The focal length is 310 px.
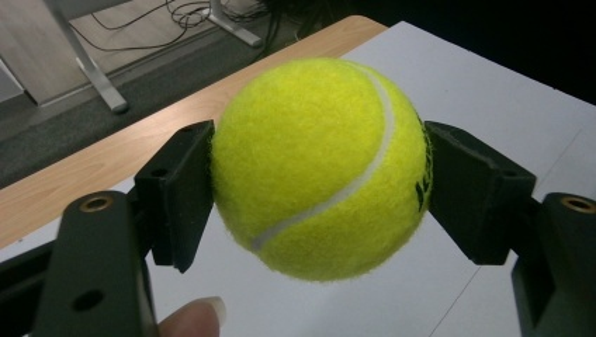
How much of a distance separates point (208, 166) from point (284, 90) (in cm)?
3.7

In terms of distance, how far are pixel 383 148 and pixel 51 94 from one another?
6.305 feet

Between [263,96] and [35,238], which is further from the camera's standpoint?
[35,238]

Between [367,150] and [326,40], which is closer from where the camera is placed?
[367,150]

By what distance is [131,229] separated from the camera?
0.220 feet

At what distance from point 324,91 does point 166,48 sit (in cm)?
197.3

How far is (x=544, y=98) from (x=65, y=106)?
179.4 cm

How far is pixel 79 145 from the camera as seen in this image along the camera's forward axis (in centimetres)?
129.1

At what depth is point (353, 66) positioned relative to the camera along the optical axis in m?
0.094

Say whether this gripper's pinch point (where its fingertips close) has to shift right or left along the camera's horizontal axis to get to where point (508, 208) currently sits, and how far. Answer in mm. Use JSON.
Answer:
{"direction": "right", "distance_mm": 49}

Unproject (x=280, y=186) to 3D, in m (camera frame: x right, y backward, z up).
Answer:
(-0.005, -0.081, -0.005)

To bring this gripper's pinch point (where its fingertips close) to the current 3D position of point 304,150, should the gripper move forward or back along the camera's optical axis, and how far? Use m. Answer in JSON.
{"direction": "back", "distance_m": 0.028}

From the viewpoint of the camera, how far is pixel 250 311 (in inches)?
9.49

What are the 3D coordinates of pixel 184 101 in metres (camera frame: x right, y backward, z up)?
(-0.161, -0.434, 0.096)

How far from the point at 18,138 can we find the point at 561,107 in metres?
1.808

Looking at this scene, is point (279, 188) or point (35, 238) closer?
point (279, 188)

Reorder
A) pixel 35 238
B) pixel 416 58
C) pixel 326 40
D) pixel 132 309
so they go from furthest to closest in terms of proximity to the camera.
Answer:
pixel 326 40
pixel 416 58
pixel 35 238
pixel 132 309

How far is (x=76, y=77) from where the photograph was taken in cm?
158.3

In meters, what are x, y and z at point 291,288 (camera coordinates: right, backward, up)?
(-0.005, -0.252, -0.099)

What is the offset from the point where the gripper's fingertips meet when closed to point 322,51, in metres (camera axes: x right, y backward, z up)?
(0.037, -0.409, 0.195)

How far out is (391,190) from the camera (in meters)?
0.080

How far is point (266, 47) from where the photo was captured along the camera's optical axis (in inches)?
68.86

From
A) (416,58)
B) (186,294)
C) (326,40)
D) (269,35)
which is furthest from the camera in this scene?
(269,35)

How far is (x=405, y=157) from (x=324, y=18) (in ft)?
5.358

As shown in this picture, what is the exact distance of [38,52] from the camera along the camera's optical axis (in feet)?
5.664

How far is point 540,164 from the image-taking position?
335 mm

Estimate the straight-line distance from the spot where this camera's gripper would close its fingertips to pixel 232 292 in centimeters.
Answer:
18.7
